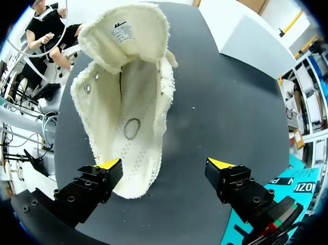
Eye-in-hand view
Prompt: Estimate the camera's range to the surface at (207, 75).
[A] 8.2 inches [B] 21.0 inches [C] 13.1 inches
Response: A

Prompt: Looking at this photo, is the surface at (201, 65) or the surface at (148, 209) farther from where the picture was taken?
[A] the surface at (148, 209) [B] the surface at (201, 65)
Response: B

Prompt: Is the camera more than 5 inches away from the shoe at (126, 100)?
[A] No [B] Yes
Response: B

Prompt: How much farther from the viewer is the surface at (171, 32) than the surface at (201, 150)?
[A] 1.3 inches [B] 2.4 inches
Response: B

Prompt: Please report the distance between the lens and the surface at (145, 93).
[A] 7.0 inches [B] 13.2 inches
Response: A

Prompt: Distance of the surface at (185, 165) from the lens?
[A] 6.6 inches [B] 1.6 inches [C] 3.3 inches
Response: A

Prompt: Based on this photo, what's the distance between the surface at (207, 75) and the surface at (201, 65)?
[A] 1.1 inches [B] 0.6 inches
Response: A

